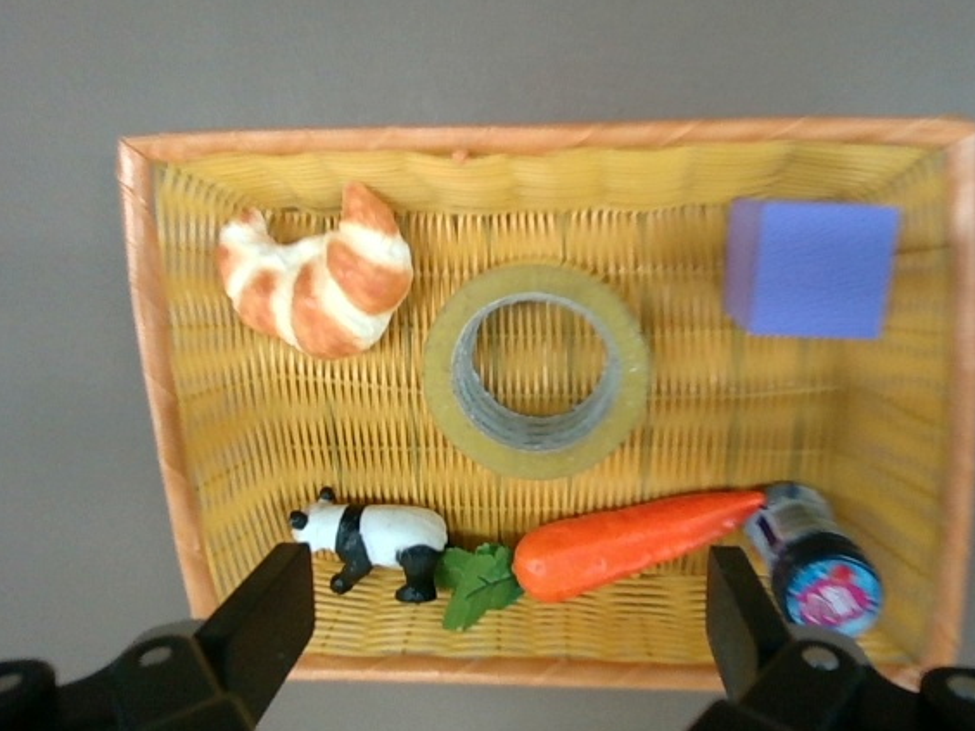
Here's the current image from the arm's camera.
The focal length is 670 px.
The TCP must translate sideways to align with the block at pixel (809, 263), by 12.6 centimeters right.
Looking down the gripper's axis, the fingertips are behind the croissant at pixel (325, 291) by 17.2 centimeters.
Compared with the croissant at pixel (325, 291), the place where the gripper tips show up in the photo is lower.
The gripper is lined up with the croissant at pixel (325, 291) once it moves 10.1 centimeters left and 6.8 centimeters up.
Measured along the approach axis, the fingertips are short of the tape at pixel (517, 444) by 18.1 centimeters.
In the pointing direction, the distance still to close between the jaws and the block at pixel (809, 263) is 14.4 centimeters.
